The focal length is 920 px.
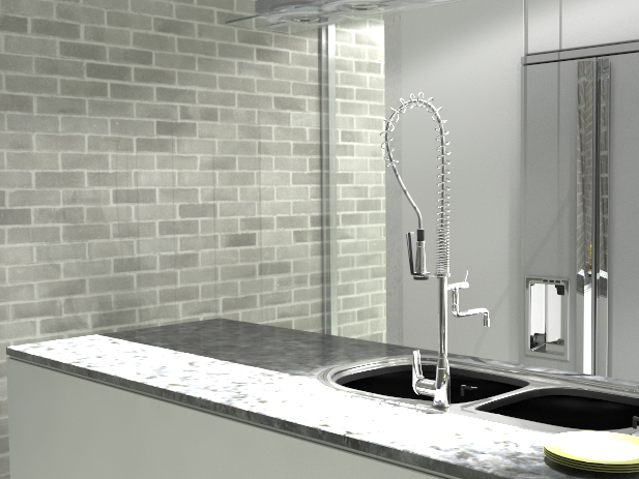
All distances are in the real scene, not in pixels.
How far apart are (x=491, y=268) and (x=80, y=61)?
7.17 ft

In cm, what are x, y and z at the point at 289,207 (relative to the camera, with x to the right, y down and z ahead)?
(-18, -19, 541)

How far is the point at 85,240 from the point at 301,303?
4.95 feet

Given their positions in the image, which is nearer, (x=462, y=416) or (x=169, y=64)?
(x=462, y=416)

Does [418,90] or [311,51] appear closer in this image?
[418,90]

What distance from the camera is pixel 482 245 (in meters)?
3.97

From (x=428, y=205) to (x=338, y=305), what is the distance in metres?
1.52

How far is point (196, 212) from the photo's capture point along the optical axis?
4.94 m

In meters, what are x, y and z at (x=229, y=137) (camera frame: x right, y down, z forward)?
(-0.50, -0.57, 5.08)

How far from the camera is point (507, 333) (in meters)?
3.89

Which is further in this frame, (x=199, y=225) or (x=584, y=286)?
(x=199, y=225)

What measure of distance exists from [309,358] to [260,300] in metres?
2.51

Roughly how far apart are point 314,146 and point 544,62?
81.3 inches

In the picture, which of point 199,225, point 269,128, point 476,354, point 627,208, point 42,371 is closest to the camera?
point 42,371

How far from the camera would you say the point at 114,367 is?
8.79 ft

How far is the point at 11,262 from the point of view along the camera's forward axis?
422 cm

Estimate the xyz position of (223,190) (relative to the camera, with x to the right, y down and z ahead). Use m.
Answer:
(-0.53, -0.27, 5.06)

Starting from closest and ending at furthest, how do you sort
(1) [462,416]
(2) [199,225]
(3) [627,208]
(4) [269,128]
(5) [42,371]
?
(1) [462,416] → (5) [42,371] → (3) [627,208] → (2) [199,225] → (4) [269,128]

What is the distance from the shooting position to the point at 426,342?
4215mm

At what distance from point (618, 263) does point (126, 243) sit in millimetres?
2412

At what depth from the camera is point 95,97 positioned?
449cm

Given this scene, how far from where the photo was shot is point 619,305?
11.4 feet

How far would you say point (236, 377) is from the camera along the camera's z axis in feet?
8.29
